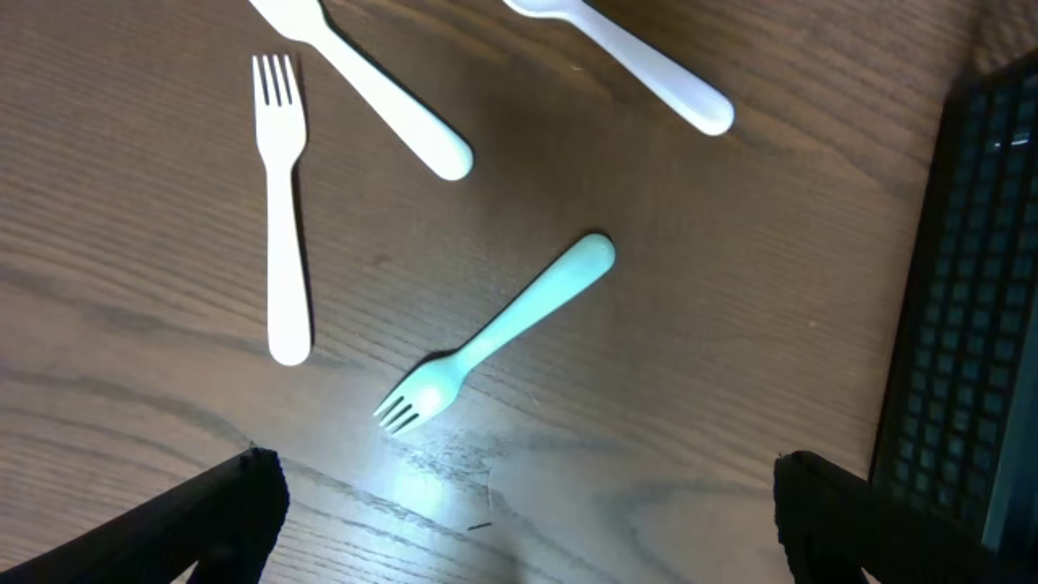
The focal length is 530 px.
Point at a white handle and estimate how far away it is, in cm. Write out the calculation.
Position in the image: (578, 268)
Endpoints: (461, 364), (610, 242)
Apparent size = sqrt((610 - 461)^2 + (364 - 242)^2) = 193 px
True size: about 10.5 cm
Distance = focal length * true size / apparent size = 530 * 10.5 / 193 = 28.8 cm
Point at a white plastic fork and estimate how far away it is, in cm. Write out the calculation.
Position in the image: (427, 391)
Endpoints: (383, 426), (611, 243)
Apparent size = sqrt((611 - 383)^2 + (426 - 243)^2) = 292 px
True size: about 16.0 cm
Distance = focal length * true size / apparent size = 530 * 16.0 / 292 = 29.0 cm
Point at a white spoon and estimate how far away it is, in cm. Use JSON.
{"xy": [683, 90], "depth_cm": 28.4}
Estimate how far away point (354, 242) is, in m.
0.29
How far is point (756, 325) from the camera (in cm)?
29.5
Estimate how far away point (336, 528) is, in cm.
29.4
